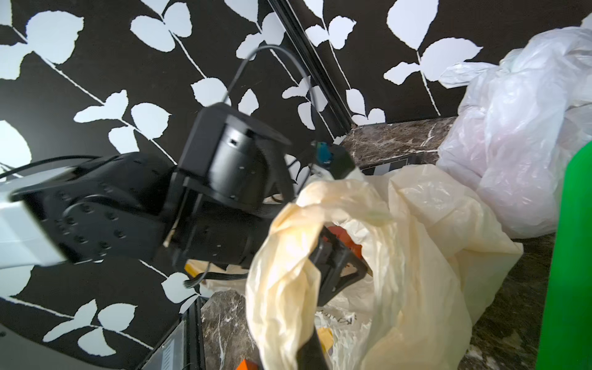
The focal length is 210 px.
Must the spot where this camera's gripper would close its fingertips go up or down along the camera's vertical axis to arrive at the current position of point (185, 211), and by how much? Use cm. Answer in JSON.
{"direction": "up", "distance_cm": 3.6}

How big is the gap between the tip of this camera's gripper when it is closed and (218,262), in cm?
10.8

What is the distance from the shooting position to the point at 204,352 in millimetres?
458

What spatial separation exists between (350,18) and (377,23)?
0.238ft

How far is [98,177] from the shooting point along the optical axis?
13.1cm

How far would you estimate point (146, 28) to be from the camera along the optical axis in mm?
476

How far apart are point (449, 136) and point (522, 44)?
0.602ft

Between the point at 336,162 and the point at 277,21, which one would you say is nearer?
the point at 336,162

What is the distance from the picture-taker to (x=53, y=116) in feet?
1.409

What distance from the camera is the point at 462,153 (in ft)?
0.962

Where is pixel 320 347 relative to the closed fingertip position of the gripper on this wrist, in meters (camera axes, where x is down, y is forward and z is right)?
(0.000, -0.023, 0.004)

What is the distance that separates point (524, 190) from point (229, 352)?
0.509 m

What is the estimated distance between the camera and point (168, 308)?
590 millimetres

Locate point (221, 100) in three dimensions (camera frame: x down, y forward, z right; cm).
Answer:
(-23.1, 57.3, -19.8)

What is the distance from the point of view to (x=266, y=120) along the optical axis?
0.638 m

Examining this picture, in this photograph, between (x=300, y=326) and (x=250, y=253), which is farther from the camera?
(x=250, y=253)

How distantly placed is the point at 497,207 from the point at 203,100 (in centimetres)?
61.5

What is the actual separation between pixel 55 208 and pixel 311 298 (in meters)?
0.163

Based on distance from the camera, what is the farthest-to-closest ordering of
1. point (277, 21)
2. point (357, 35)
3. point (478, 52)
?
point (277, 21), point (357, 35), point (478, 52)

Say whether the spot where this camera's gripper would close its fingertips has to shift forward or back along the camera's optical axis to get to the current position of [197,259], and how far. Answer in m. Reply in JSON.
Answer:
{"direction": "forward", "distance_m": 0.078}

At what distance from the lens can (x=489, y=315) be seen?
0.715 ft

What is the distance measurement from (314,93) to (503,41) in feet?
1.477

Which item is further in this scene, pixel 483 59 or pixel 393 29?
pixel 393 29

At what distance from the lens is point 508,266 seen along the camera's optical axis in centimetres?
22.0

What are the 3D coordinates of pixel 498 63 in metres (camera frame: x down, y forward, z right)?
(-0.209, 0.366, 0.364)

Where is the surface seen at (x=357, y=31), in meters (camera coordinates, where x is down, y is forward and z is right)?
(-0.357, 0.499, 0.156)

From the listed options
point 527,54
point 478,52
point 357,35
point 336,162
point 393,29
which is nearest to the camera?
point 336,162
